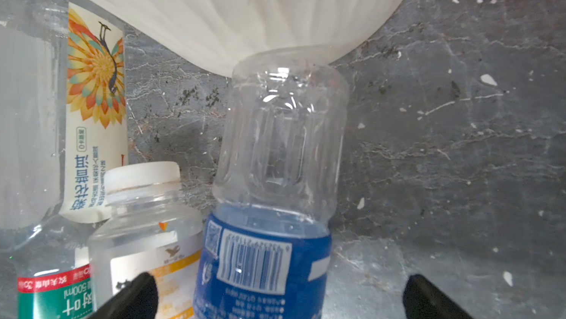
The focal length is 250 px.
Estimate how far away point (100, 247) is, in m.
0.123
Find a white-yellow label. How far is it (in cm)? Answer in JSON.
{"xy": [97, 140], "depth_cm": 15.1}
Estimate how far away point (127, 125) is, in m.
0.193
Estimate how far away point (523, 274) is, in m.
0.140
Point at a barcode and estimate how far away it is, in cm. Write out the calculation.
Location: (253, 260)
Opposite edges: (219, 255), (288, 270)
Size in the image = sqrt((288 - 219)**2 + (270 - 255)**2) = 71 px
Real size ~ 2.9 cm
Distance from the camera = focal length * real size / size in the image = 250 * 2.9 / 71 = 10.2 cm
